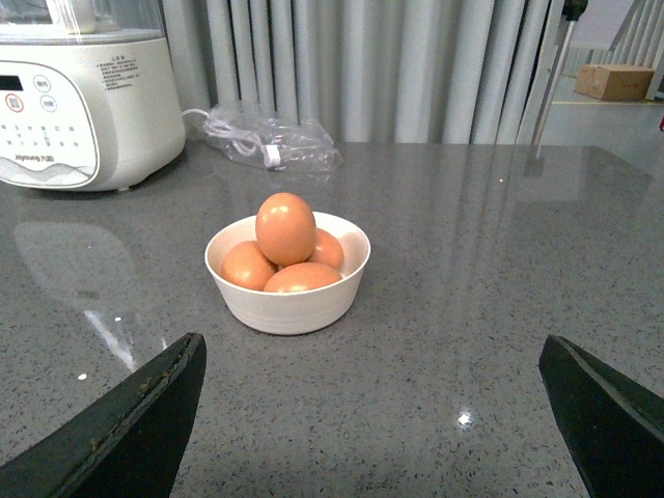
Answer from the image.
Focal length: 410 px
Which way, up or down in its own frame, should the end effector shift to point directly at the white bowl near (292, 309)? down
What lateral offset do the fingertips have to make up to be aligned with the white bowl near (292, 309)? left 34 millimetres
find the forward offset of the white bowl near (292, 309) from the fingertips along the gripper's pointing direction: around 131 millimetres
